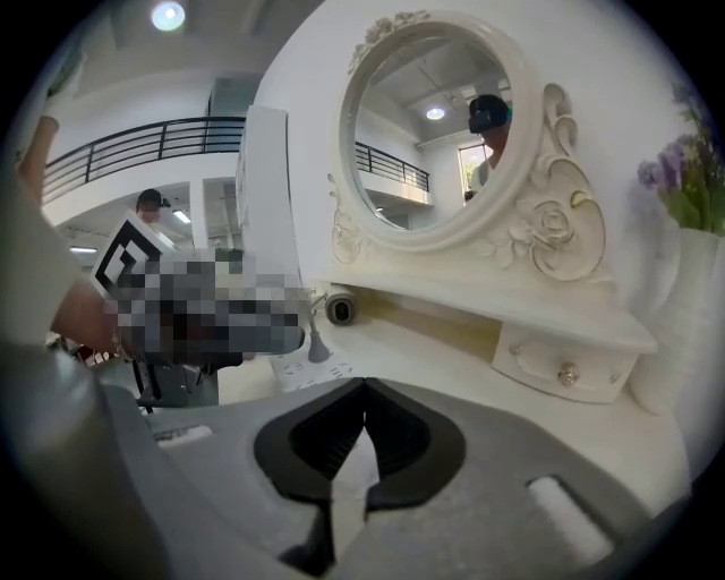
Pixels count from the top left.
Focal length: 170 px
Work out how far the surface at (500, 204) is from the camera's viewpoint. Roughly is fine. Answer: The surface at (500, 204) sits about 206 mm away.
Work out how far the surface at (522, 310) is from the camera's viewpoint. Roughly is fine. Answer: The surface at (522, 310) sits about 144 mm away.
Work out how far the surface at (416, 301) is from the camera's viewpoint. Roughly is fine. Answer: The surface at (416, 301) sits about 385 mm away.
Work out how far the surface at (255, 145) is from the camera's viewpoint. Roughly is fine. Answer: The surface at (255, 145) sits about 716 mm away.
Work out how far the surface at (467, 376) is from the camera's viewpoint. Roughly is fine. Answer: The surface at (467, 376) sits about 186 mm away.
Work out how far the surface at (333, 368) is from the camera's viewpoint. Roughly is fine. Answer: The surface at (333, 368) sits about 186 mm away.
